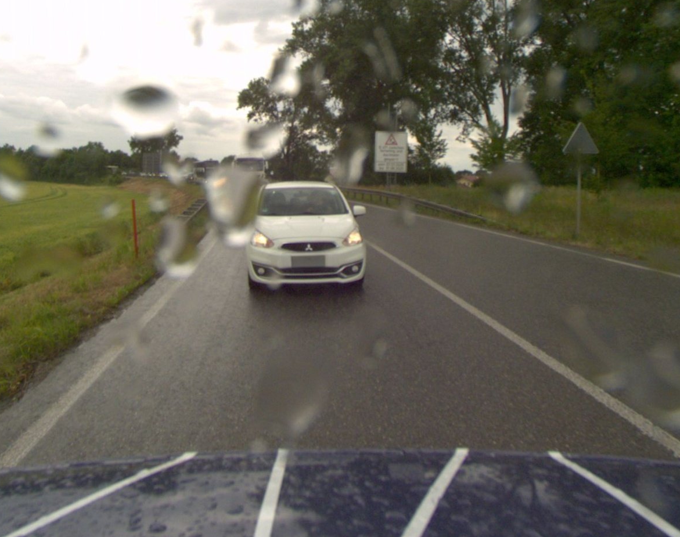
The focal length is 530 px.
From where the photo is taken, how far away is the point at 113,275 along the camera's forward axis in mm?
8787

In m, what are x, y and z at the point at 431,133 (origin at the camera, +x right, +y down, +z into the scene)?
(7.39, -11.31, 43.82)

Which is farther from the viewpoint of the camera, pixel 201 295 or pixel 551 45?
pixel 551 45

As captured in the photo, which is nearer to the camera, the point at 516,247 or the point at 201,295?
the point at 201,295

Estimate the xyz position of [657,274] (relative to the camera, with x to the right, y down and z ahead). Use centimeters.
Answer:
(499, 3, 919)

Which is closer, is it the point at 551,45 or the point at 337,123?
the point at 551,45

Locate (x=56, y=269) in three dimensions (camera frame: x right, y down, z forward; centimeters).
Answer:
(-747, 5, 1329)

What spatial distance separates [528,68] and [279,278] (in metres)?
66.2

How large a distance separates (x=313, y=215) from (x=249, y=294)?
243 cm

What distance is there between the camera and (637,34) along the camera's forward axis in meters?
43.2

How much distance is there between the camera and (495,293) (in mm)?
7758

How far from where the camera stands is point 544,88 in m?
56.6

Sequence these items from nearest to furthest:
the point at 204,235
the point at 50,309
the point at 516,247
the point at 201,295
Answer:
the point at 50,309, the point at 201,295, the point at 516,247, the point at 204,235

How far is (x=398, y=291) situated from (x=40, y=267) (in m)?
10.0

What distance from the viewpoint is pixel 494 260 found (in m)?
10.6

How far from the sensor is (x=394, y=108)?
76.1m

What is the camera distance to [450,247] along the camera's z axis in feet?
40.3

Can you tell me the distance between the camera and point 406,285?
8295mm

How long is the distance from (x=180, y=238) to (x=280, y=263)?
684cm

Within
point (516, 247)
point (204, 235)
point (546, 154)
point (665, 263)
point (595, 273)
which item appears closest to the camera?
point (595, 273)

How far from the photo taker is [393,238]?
1391 cm

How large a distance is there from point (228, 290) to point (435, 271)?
3.62m

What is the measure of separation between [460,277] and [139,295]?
499 cm
